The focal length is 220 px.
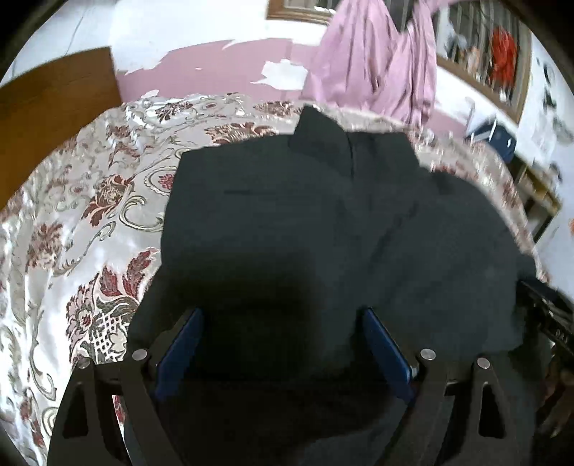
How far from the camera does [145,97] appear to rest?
819mm

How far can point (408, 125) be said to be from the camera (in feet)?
2.75

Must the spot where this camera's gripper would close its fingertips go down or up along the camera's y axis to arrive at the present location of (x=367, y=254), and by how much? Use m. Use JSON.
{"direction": "up", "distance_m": 0.032}

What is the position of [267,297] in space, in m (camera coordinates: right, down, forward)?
(-0.010, 0.028, 0.129)

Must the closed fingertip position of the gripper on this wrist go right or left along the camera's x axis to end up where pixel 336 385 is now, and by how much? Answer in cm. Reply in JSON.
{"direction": "right", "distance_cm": 2.9}

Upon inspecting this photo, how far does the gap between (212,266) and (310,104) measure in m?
0.79

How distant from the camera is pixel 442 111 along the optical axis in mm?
813

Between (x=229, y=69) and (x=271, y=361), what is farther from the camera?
(x=229, y=69)

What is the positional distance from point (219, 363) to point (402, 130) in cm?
101.7

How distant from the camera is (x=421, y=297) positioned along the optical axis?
138 millimetres

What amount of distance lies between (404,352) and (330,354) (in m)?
0.05

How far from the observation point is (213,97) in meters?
0.69

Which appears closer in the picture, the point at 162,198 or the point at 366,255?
the point at 366,255

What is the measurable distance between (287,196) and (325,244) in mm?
58

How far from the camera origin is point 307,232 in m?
0.16

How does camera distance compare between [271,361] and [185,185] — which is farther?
[185,185]

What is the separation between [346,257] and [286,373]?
8.8 cm

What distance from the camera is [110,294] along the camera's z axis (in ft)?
0.45

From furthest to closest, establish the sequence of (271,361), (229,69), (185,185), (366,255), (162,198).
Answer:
(229,69)
(162,198)
(185,185)
(366,255)
(271,361)

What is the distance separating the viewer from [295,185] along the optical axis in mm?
200

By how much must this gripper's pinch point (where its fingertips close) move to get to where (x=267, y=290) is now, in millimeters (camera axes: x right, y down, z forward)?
(-10, -11, 0)

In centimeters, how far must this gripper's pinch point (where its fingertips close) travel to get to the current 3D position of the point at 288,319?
0.9

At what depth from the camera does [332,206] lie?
188 mm

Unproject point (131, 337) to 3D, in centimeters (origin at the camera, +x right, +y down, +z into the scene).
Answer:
(-9.8, 5.6, 10.8)

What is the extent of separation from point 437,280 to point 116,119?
3.828 feet

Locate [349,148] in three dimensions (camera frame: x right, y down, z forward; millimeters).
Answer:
(96, -150, 289)

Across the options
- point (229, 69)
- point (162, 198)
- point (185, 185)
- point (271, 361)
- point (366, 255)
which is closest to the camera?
point (271, 361)
